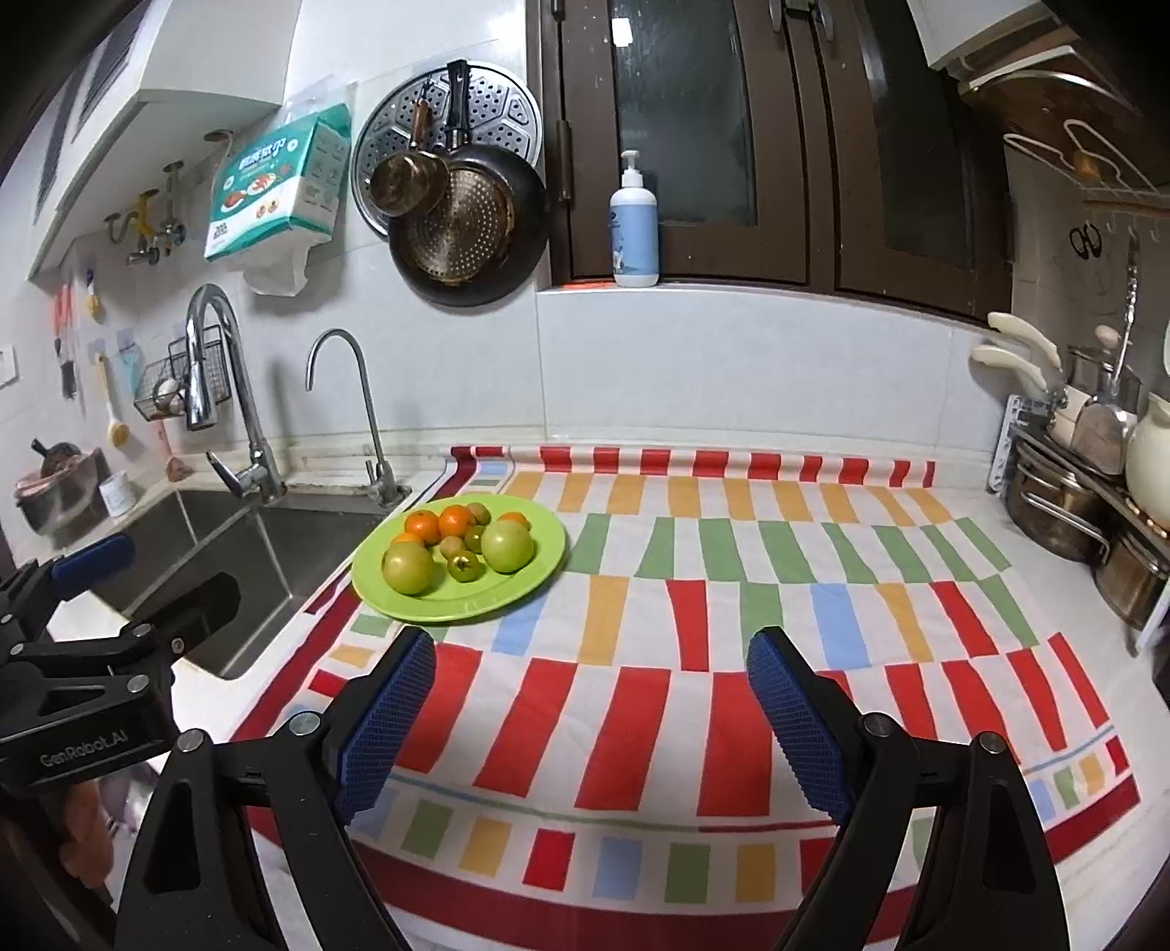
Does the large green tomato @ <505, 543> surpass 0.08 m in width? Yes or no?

No

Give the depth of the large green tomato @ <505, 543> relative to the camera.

0.401 m

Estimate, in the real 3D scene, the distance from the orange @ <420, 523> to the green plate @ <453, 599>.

0.110 m

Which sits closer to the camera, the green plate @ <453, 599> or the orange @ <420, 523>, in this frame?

The green plate

